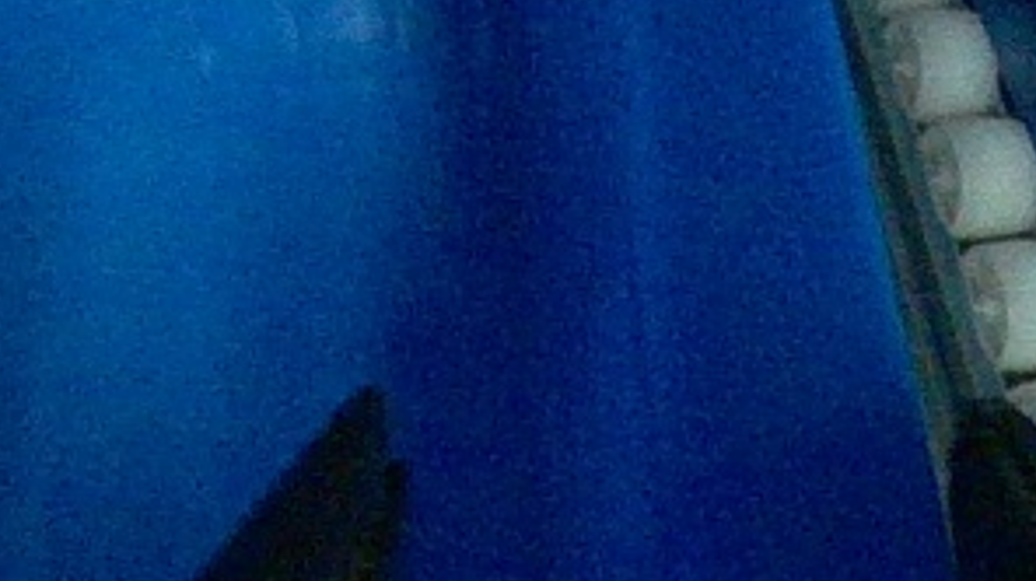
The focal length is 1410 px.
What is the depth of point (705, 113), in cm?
10.7
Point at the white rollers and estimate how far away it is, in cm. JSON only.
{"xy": [953, 124], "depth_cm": 34.2}
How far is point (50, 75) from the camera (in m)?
0.29
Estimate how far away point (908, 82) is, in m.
0.35
